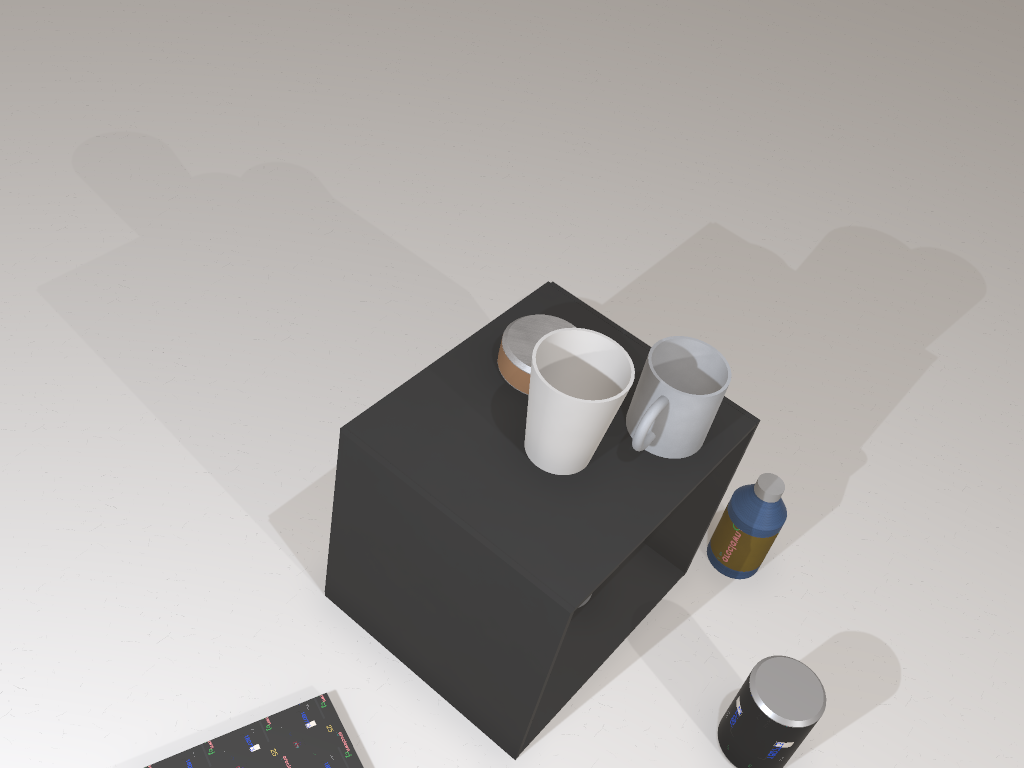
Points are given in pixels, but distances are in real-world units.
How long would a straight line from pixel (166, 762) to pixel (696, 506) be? 57.4 cm
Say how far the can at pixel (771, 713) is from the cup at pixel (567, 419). 35.1 cm
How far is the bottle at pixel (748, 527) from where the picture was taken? 123.0 cm
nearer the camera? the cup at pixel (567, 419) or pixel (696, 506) The cup at pixel (567, 419)
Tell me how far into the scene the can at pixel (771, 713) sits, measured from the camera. 105.6 cm
